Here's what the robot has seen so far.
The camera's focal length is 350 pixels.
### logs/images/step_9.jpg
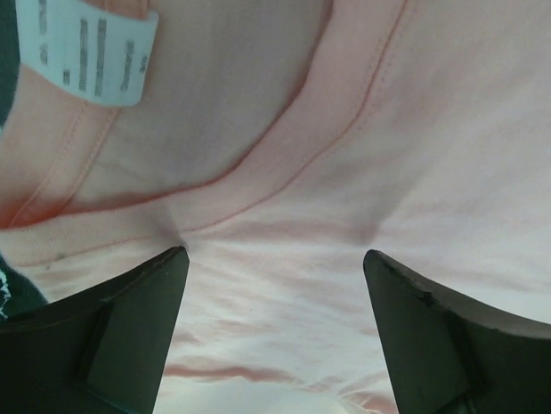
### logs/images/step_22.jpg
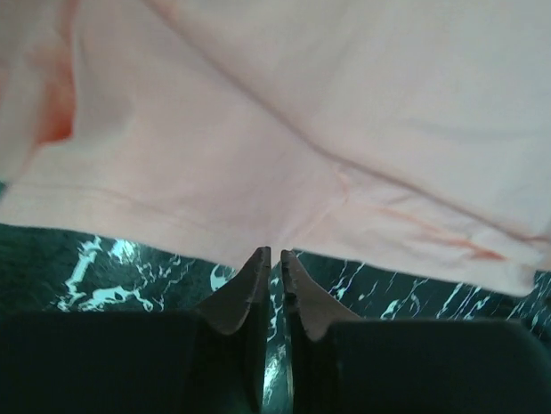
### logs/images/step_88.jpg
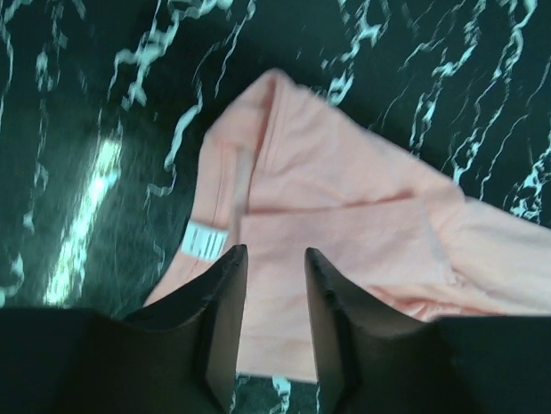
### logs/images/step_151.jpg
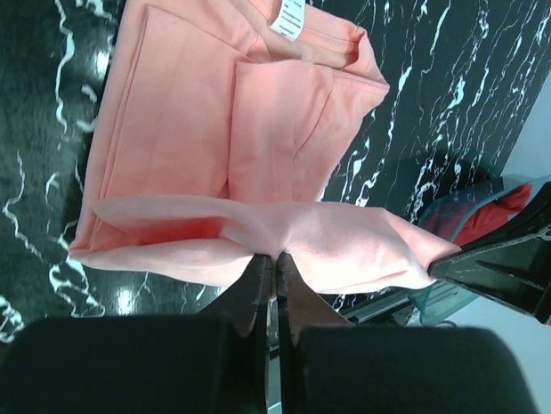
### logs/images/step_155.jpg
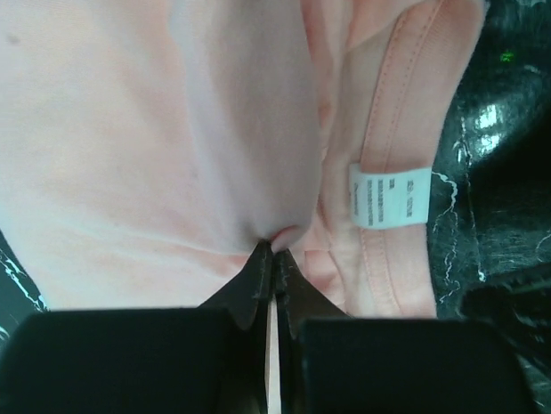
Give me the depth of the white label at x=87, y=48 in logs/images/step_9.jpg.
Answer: Maybe 9.7 centimetres.
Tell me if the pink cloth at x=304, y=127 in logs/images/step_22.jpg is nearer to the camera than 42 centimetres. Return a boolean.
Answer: true
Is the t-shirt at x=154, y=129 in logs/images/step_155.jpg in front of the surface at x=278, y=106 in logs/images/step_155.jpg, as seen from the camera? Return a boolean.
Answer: false
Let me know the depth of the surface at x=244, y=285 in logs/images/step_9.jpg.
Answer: Around 17.8 centimetres.
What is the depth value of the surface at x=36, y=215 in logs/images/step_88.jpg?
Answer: Close to 23.9 centimetres.
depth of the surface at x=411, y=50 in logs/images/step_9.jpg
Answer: 10.6 centimetres.
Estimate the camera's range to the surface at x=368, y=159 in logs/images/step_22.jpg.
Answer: About 28.5 centimetres from the camera.
